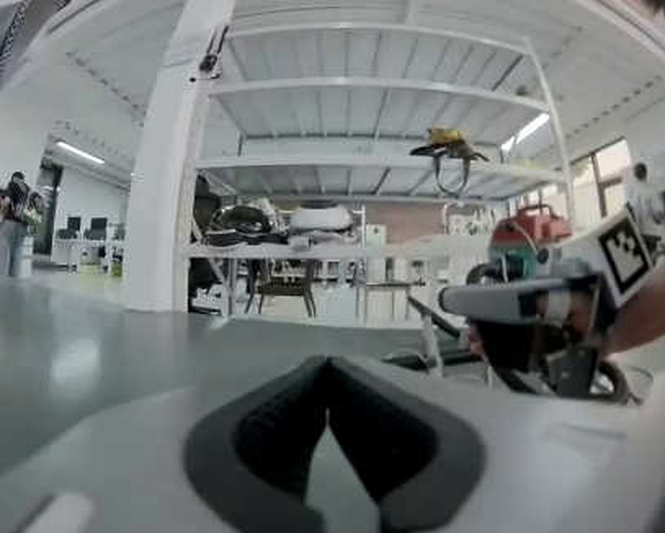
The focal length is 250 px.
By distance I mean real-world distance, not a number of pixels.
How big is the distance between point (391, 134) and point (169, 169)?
142.1 cm

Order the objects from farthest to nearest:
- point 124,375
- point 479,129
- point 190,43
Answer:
point 479,129 > point 190,43 > point 124,375

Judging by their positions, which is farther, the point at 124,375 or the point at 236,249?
the point at 236,249

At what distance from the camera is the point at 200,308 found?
71.58 inches

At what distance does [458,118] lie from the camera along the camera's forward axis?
4.182ft

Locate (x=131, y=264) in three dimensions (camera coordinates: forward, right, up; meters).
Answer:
(0.926, -0.908, -0.013)

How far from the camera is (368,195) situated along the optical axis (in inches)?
63.47

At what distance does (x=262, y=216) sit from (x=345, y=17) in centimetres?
224.3

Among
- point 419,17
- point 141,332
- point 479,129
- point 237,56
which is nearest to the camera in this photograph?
point 141,332

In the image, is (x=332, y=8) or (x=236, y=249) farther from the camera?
(x=332, y=8)

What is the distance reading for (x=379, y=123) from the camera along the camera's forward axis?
1.400m

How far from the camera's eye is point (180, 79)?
90.2 cm

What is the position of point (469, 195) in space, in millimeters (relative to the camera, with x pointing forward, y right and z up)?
(1536, 954, 470)

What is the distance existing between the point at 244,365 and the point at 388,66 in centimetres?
183.2

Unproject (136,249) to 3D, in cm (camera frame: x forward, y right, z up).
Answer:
(92.5, -88.2, 5.5)

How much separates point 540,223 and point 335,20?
2589 millimetres

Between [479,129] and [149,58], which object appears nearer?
[479,129]

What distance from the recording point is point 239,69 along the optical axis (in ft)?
4.276

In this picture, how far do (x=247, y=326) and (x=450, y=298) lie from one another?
872 millimetres

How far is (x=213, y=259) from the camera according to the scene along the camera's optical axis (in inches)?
51.64

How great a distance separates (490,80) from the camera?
131.7 cm

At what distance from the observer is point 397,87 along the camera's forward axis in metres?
0.983

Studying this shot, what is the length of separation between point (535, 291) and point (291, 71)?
185.8cm
